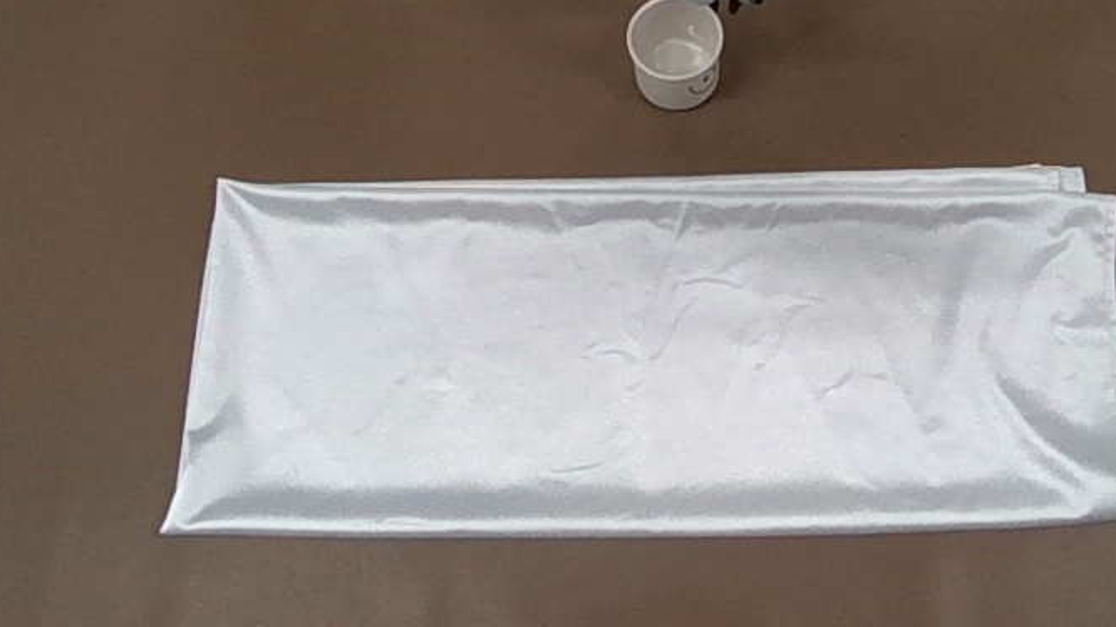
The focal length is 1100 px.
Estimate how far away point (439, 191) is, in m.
1.108
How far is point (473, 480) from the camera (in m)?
1.026
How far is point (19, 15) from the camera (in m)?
1.211
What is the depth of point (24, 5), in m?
1.214
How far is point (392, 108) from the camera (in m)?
1.165
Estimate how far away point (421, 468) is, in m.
1.035
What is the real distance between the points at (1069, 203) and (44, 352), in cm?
101.7
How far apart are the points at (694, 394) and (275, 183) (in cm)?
47.3
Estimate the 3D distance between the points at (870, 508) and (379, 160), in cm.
59.8
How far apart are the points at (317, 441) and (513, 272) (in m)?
0.243
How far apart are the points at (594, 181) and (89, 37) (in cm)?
58.4
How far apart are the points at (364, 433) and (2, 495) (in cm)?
34.1
